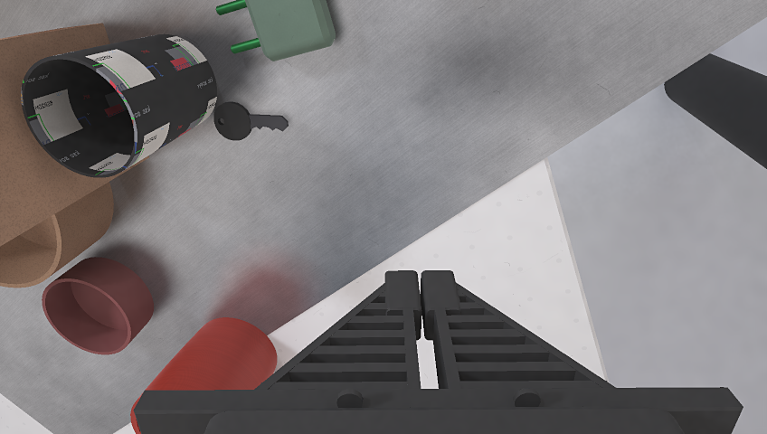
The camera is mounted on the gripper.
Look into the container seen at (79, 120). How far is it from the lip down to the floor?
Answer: ~6.7 cm
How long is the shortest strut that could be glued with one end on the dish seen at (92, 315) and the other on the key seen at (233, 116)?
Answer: ~13.4 cm
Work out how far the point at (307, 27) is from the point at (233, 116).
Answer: ~7.2 cm
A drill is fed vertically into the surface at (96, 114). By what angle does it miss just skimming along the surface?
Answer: ~1 deg
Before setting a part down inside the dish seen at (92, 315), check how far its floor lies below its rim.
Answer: ~2.4 cm
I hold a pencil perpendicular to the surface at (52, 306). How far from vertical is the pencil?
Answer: ~90 deg
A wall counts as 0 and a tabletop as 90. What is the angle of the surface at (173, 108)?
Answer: ~1 deg
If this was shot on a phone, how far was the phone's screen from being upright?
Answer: ~61 deg
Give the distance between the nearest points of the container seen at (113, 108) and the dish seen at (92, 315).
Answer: ~11.7 cm
